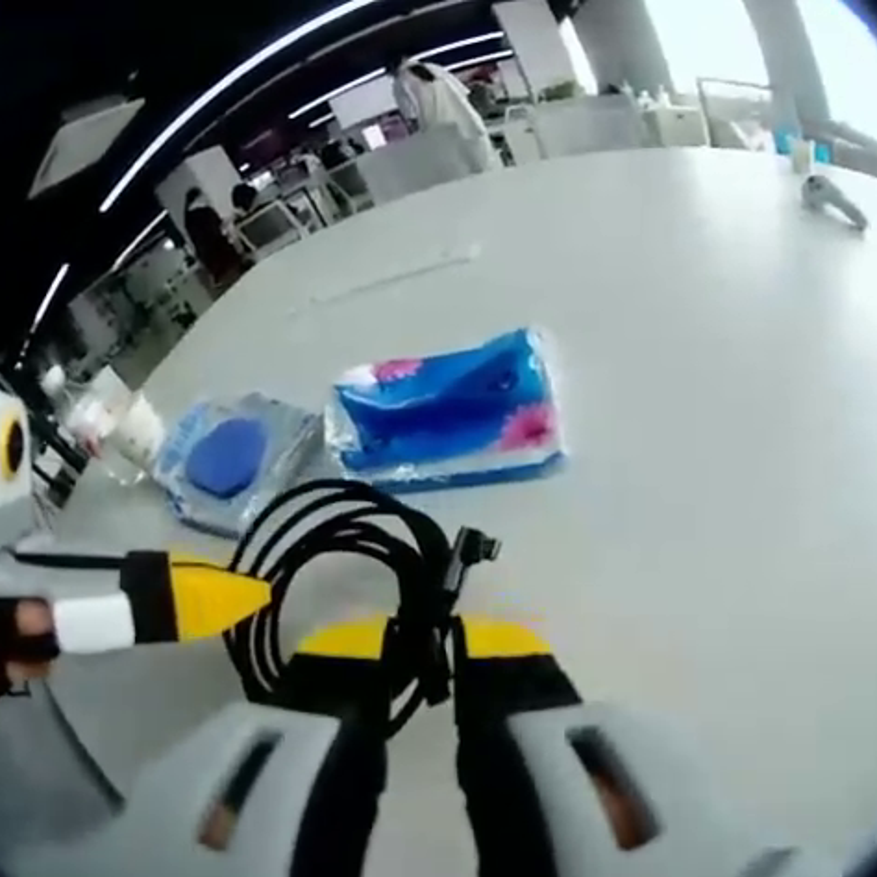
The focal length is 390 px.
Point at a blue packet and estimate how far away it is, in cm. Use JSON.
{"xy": [461, 417], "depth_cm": 22.1}
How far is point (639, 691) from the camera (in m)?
0.103
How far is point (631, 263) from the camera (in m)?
0.281
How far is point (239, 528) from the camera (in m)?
0.238
